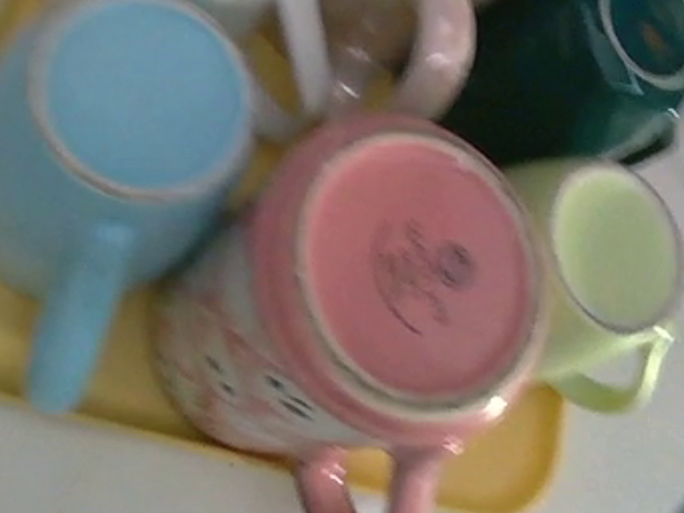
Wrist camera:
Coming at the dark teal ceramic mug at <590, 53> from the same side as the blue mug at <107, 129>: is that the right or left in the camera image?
left
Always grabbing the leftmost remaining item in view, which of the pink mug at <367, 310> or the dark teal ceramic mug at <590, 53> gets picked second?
the dark teal ceramic mug
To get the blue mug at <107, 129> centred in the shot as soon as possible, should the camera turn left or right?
left
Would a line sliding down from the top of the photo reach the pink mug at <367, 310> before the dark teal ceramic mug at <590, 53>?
no
